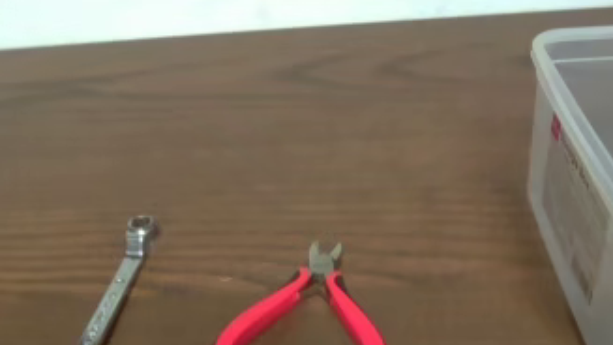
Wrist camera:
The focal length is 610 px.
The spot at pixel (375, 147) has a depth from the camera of 0.433 metres.
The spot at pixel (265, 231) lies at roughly 0.368 metres from the camera.
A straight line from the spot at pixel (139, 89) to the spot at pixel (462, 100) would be 0.271 metres long.
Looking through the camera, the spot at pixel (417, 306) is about 0.313 metres away.
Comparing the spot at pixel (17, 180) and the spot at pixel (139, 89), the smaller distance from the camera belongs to the spot at pixel (17, 180).
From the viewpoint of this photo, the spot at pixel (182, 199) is 0.398 metres away.
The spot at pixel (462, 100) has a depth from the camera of 0.478 metres.
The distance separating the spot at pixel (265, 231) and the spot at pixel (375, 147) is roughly 0.112 metres.
